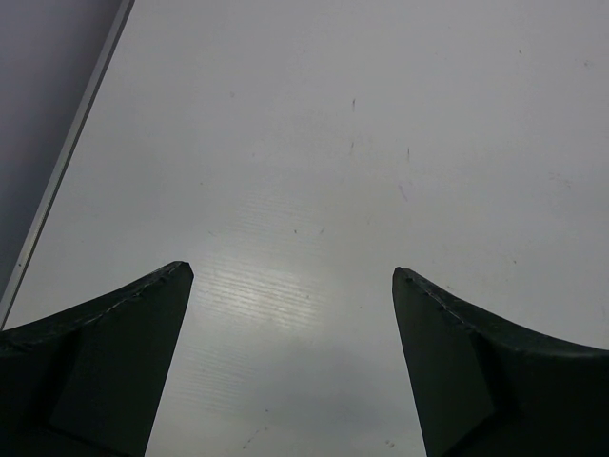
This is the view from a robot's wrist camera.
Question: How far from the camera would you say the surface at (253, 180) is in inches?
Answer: 16 in.

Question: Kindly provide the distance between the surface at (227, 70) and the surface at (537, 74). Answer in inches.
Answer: 15 in.

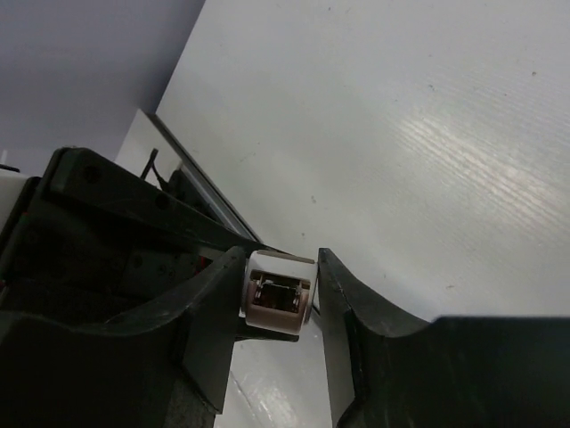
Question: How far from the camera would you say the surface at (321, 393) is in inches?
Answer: 14 in.

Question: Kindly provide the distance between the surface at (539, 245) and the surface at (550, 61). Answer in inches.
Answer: 5 in.

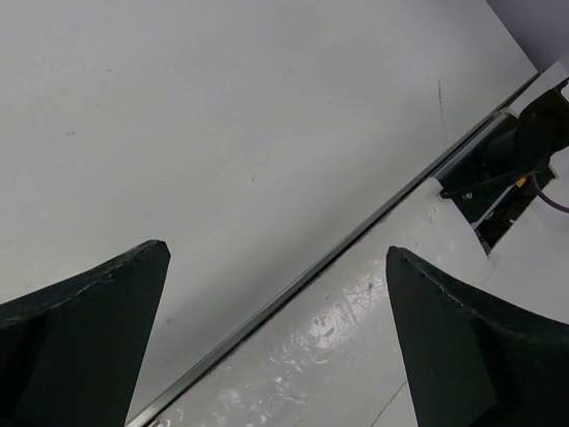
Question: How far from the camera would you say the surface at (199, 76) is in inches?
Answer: 17 in.

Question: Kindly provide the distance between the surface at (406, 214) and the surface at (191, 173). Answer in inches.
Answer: 10 in.

